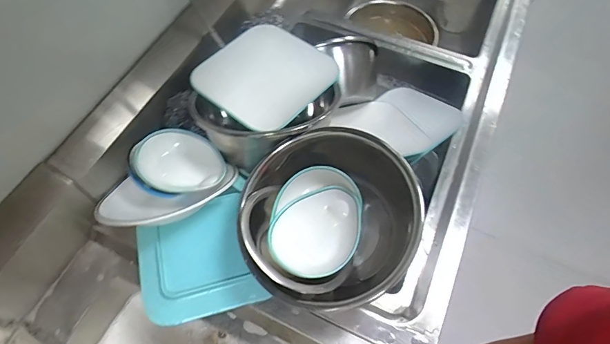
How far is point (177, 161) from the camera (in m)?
0.608
